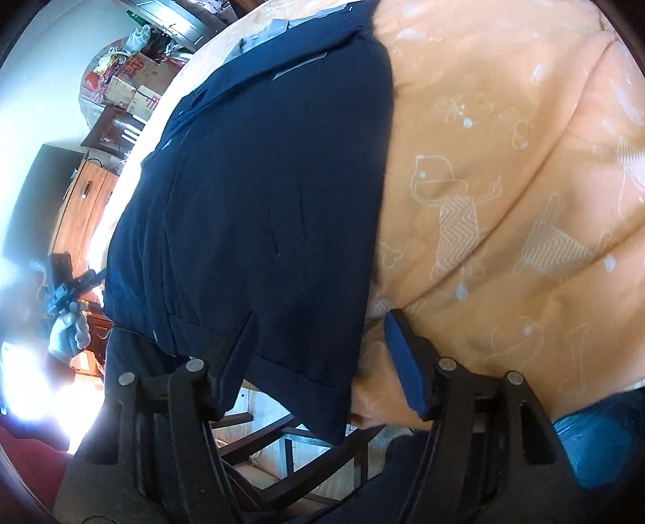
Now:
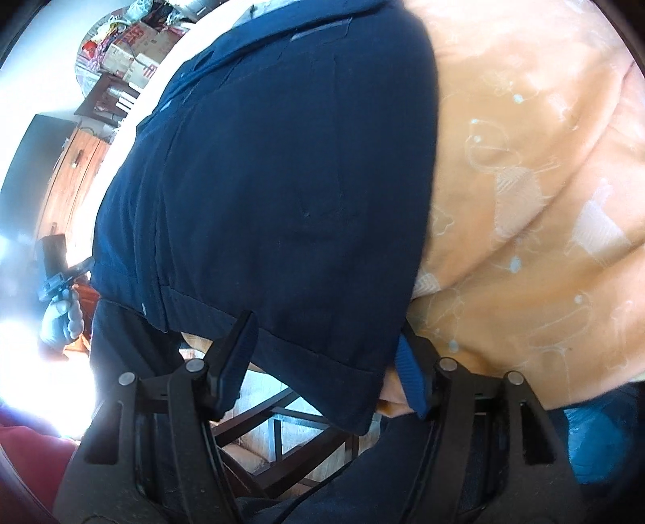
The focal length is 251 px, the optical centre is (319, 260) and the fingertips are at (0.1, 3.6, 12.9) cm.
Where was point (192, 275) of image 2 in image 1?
[194, 306]
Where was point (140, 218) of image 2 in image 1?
[148, 254]
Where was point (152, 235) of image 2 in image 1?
[159, 271]
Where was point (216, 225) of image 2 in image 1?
[209, 264]
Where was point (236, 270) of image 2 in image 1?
[226, 301]
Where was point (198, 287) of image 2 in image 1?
[200, 316]
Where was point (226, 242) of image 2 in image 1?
[217, 279]
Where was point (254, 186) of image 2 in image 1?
[236, 232]
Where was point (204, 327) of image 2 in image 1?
[205, 349]
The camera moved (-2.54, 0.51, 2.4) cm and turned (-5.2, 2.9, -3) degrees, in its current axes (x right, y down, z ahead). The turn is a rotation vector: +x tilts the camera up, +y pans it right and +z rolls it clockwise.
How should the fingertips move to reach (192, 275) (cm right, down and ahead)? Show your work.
Same point in image 1: (194, 306)
Lens distortion: too large to triangulate
Depth ≈ 16.0 cm
Right of the camera ≈ -8.9 cm
Down from the camera ≈ 1.1 cm
From the fingertips = (right, down, depth) - fingertips = (-8.9, 1.1, 16.0) - (0.1, 3.6, 12.9) = (-9.0, -2.5, 3.1) cm
Between the fingers? no
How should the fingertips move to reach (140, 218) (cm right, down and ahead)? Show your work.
Same point in image 1: (148, 254)
Lens distortion: too large to triangulate
Depth ≈ 19.3 cm
Right of the camera ≈ -17.1 cm
Down from the camera ≈ -4.0 cm
From the fingertips = (right, down, depth) - fingertips = (-17.1, -4.0, 19.3) - (0.1, 3.6, 12.9) = (-17.2, -7.6, 6.4) cm
Between the fingers? no
